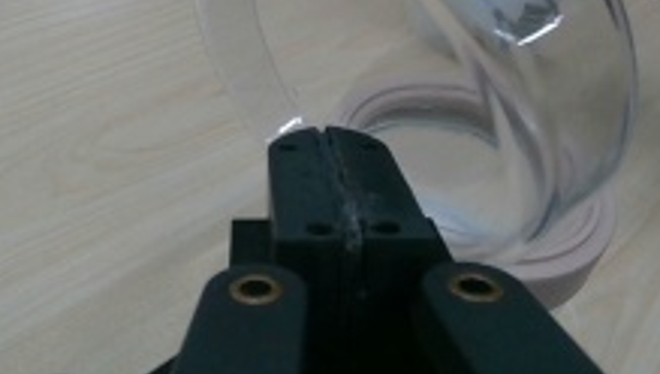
distance the point at (x=203, y=113) and the point at (x=161, y=79)
(in centimetres) Round it. 3
Which object, the point at (x=73, y=161) or the point at (x=161, y=79), has more distance to the camera? point at (x=161, y=79)
Looking at this photo, what's the depth of the point at (x=13, y=254), in centimetres? Round it. 24
If I'm looking through this camera, how far away is the point at (x=1, y=40), in centimetres? Round it. 33
Report the depth value at the point at (x=242, y=149). (in centimetres) Round it. 31
From this vantage point, how far off is the point at (x=203, y=113), in centimetres? Round it. 32
Distance of the point at (x=100, y=170) from the lens, in centimetres? Round it. 28
how far apart the point at (x=100, y=170) and the point at (x=242, y=149)
(in centimetres) Round it. 7
